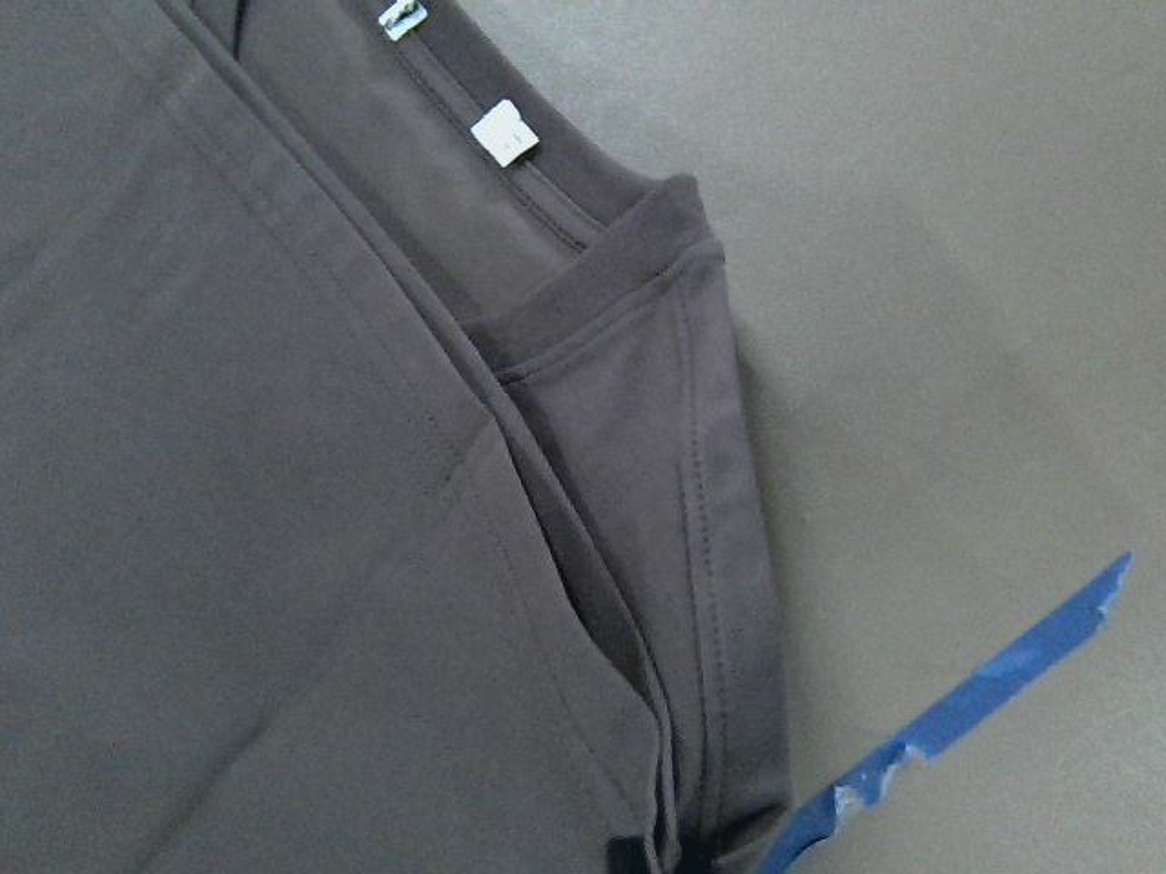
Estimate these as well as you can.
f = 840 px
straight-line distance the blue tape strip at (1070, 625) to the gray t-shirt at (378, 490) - 185 mm
